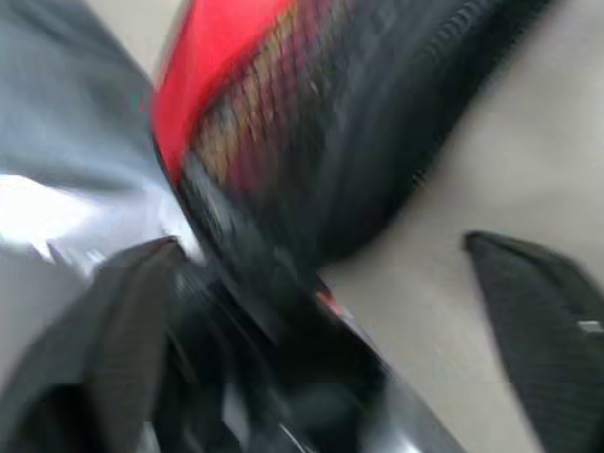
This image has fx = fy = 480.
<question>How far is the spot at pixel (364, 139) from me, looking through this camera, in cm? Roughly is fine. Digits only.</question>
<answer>12</answer>
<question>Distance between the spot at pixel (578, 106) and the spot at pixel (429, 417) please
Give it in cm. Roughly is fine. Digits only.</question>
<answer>9</answer>
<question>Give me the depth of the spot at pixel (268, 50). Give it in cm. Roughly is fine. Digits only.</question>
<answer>13</answer>
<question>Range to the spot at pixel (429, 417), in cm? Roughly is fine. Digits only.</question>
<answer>13</answer>
